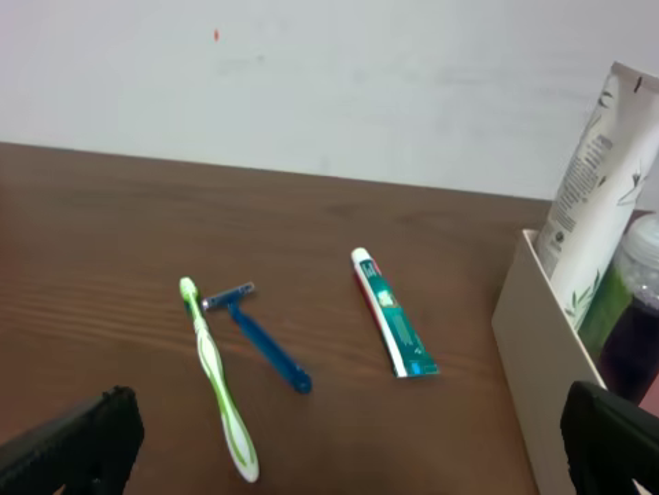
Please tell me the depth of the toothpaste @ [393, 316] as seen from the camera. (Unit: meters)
0.351 m
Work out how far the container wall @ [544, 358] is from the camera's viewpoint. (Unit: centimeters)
26.4 cm
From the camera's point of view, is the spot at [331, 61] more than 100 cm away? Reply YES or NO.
NO
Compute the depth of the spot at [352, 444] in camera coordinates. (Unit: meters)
0.271 m
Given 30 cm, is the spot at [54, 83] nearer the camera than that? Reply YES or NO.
NO
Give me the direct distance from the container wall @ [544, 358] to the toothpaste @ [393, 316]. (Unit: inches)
4.6 in
